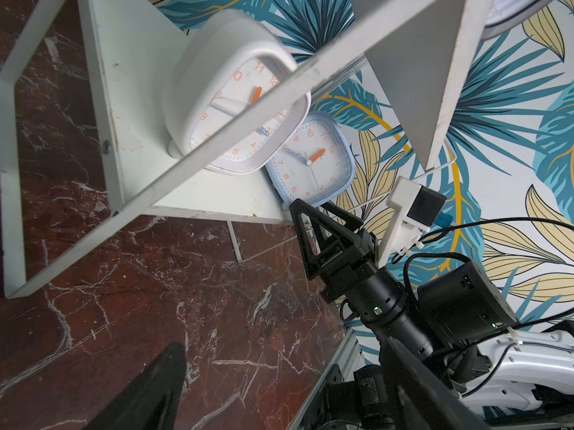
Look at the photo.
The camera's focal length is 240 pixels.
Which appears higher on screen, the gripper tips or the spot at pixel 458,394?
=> The gripper tips are higher in the frame.
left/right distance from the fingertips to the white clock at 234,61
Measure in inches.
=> It comes to 1.0 in left.
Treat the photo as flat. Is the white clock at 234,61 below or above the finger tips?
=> The white clock at 234,61 appears above the finger tips in the photo.
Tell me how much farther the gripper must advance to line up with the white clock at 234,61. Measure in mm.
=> About 86 mm.
